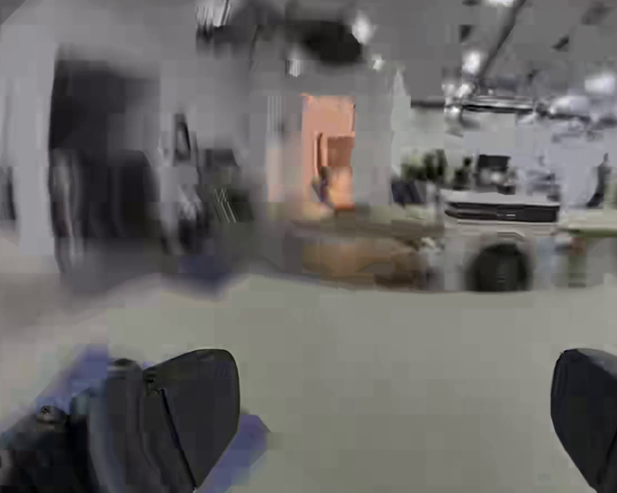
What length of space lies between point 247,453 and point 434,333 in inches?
21.88

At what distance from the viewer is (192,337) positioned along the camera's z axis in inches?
37.93

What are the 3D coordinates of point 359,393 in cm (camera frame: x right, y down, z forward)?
(8.9, 30.5, 60.7)

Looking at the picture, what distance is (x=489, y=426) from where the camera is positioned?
41.2cm

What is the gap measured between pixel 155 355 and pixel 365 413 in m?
0.618

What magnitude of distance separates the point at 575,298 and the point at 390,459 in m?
0.764

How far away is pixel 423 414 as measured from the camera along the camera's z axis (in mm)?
495

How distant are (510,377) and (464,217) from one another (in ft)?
3.163

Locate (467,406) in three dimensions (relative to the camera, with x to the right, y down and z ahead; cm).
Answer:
(26.5, 30.3, 47.8)

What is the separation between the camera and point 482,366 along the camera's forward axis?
58.5cm

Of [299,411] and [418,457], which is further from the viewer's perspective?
[299,411]

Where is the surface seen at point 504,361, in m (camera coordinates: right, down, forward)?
(0.406, 0.268, 0.571)

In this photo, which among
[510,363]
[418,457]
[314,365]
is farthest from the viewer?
[314,365]

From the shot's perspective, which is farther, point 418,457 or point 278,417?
point 278,417

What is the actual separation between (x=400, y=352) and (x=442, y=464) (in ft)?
1.224

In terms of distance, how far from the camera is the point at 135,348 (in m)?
0.890

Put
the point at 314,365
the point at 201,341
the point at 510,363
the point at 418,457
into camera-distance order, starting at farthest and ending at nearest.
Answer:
1. the point at 201,341
2. the point at 314,365
3. the point at 510,363
4. the point at 418,457

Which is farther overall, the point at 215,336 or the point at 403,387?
the point at 215,336

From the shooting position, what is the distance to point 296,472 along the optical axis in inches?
16.69

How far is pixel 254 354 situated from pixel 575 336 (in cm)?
82.0

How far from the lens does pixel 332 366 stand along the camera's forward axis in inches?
28.89

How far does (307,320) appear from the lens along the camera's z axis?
3.369ft

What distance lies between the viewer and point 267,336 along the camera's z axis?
94.1 centimetres
